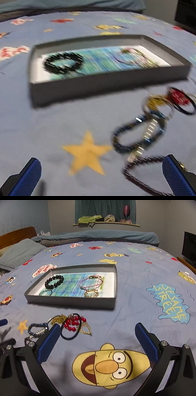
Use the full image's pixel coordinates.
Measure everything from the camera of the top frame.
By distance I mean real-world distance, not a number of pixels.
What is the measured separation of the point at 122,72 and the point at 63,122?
108 mm

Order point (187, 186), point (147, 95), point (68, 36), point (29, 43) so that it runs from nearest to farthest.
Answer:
point (187, 186) → point (147, 95) → point (29, 43) → point (68, 36)

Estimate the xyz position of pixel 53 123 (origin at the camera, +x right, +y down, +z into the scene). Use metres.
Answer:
(-0.054, 0.030, 0.177)

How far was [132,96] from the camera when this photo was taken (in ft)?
0.73

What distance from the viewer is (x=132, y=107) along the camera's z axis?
0.20m

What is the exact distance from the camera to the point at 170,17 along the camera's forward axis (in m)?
1.69

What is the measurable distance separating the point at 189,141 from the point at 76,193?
14.6cm

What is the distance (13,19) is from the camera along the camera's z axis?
0.85 metres

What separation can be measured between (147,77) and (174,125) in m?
0.09

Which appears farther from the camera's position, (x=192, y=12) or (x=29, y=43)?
(x=192, y=12)

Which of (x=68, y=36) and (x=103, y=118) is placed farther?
(x=68, y=36)

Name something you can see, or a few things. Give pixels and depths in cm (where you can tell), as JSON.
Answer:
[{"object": "grey tray", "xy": [102, 87], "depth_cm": 22.2}, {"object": "dark bead strand", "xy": [143, 185]}, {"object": "black bead bracelet", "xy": [62, 64]}]

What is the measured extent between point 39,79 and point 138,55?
0.765 feet

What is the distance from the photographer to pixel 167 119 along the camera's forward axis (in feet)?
0.61

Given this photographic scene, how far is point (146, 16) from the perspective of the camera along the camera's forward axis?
42.34 inches

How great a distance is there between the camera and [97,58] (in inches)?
12.91

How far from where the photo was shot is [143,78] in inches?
9.36

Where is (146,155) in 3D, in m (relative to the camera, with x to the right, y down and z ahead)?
(0.052, 0.061, 0.151)
